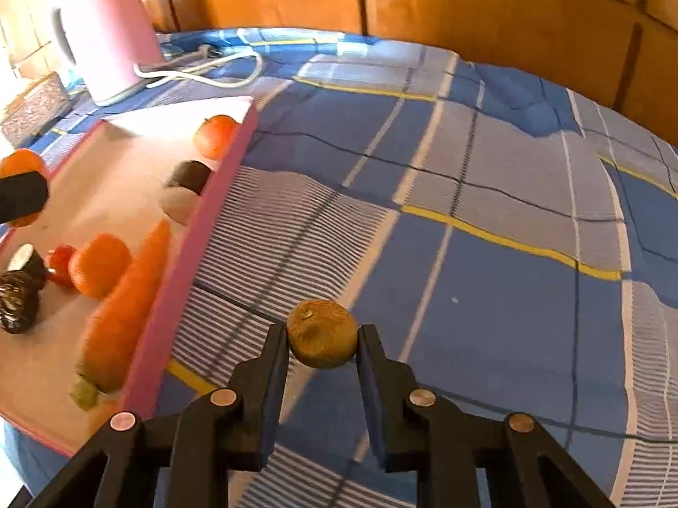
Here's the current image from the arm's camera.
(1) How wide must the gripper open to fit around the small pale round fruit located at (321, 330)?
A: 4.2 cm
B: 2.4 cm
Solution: B
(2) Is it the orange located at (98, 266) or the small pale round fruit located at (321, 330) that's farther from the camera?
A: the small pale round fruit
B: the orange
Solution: B
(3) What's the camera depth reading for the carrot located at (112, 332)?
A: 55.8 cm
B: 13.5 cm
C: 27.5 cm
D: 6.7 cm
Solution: B
